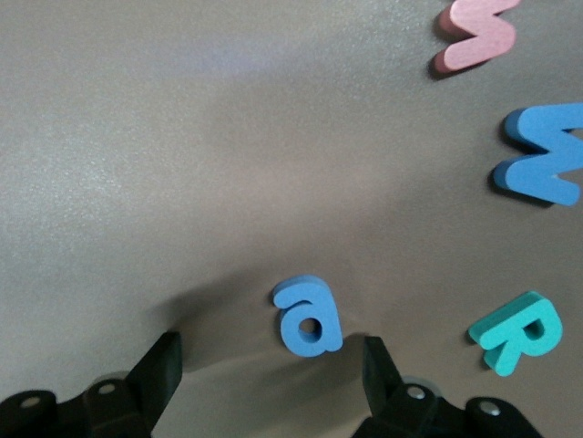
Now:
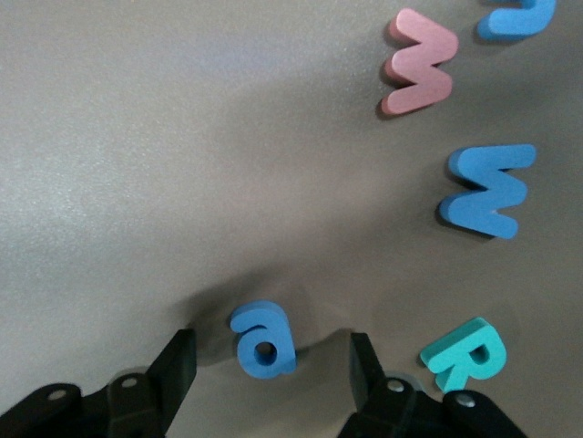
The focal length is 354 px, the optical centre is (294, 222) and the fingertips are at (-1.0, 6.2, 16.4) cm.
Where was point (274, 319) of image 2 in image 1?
[320, 294]
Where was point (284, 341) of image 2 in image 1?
[330, 317]
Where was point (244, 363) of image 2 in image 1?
[288, 340]
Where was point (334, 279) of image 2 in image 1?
[381, 252]
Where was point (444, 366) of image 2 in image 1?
[495, 342]
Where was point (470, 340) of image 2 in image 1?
[524, 315]
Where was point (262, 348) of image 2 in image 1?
[306, 325]
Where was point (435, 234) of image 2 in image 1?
[489, 202]
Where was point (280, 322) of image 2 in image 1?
[325, 297]
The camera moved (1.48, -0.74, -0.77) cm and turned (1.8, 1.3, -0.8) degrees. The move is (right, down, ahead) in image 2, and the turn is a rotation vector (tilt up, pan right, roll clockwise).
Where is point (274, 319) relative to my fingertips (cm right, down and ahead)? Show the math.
Same point in image 1: (320, 294)
Lens distortion: small
Corrected for the turn = (320, 294) rotated by (-1.8, -1.3, 0.8) degrees = (311, 306)
Disparity in x = 311 - 274 = 37 px
Pixels from centre = 311 - 294 = 17 px
Depth = (focal length × move right - pixels from centre × move ahead) / disparity = (354 × 1.48 - 17 × (-0.77)) / 37 = (523.92 - (-13.09)) / 37 = 537.01 / 37 = 14.5 cm
Right of the camera = (x - centre x) × depth / focal length = (274 - 294) × 14.5 / 354 = -0.8 cm
Down from the camera = (y - centre y) × depth / focal length = (319 - 222) × 14.5 / 354 = 4.0 cm
From the fingertips = (right, down, depth) - fingertips = (-0.8, 4.0, 14.5) - (-1.0, 6.2, 16.4) = (0.2, -2.2, -1.9) cm
Is that point where the fingertips would close? no
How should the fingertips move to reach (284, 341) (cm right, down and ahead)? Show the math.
Same point in image 1: (330, 317)
Lens distortion: small
Corrected for the turn = (330, 317) rotated by (-1.8, -1.3, 0.8) degrees = (321, 329)
Disparity in x = 321 - 284 = 37 px
Pixels from centre = 321 - 294 = 27 px
Depth = (focal length × move right - pixels from centre × move ahead) / disparity = (354 × 1.48 - 27 × (-0.77)) / 37 = (523.92 - (-20.79)) / 37 = 544.71 / 37 = 14.7 cm
Right of the camera = (x - centre x) × depth / focal length = (284 - 294) × 14.7 / 354 = -0.4 cm
Down from the camera = (y - centre y) × depth / focal length = (341 - 222) × 14.7 / 354 = 4.9 cm
From the fingertips = (right, down, depth) - fingertips = (-0.4, 4.9, 14.7) - (-1.0, 6.2, 16.4) = (0.6, -1.3, -1.7) cm
Is that point where the fingertips would close? maybe
